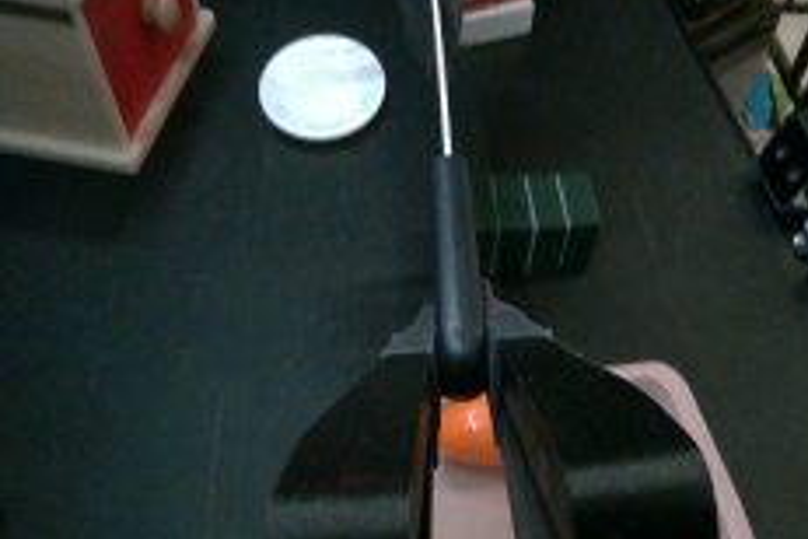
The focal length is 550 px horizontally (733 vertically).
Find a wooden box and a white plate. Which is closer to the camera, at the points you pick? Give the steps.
Wooden box: at (103, 26), depth ≈ 33.8 cm
White plate: at (316, 89), depth ≈ 43.4 cm
Compare the depths: 33.8 < 43.4
Answer: wooden box
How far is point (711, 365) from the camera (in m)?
0.338
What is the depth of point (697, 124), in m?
0.456
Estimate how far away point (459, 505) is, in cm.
28.1
